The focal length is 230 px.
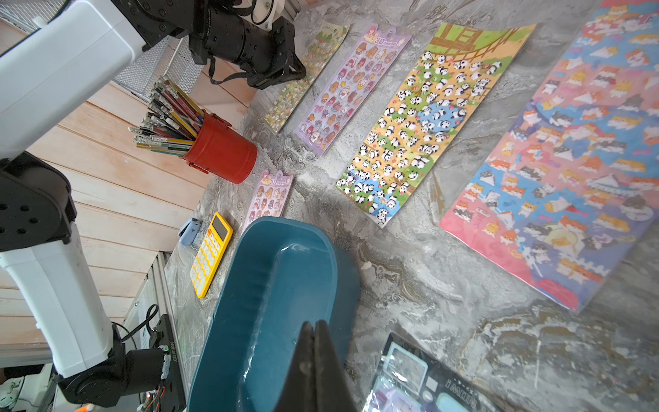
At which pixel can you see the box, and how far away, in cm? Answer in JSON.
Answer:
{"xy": [278, 285], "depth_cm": 32.0}

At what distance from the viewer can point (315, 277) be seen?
28.4cm

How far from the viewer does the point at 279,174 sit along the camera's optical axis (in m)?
0.413

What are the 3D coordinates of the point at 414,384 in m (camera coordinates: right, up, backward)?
(0.082, -0.139, -0.189)

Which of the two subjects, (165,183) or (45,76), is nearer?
(45,76)

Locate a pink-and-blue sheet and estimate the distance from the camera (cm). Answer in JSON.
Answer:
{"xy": [570, 171], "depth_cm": 16.8}

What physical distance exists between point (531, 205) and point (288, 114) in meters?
0.391

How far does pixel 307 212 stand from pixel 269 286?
4.40 inches

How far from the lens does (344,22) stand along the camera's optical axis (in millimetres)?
431

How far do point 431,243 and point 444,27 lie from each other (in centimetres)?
24.6

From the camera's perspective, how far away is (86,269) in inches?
11.18

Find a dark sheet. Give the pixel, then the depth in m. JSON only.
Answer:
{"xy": [427, 385], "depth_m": 0.184}

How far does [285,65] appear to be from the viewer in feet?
1.100

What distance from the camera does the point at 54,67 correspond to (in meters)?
0.211

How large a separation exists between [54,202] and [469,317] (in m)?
0.396

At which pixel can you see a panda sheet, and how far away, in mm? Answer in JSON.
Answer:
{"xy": [420, 121], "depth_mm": 261}

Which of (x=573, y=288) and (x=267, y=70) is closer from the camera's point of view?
(x=573, y=288)

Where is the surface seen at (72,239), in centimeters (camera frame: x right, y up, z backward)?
(-27.6, -3.9, -26.1)

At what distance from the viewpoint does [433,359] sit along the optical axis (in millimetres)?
187

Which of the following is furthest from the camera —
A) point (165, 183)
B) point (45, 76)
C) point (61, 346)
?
point (165, 183)

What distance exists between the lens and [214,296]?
422 millimetres
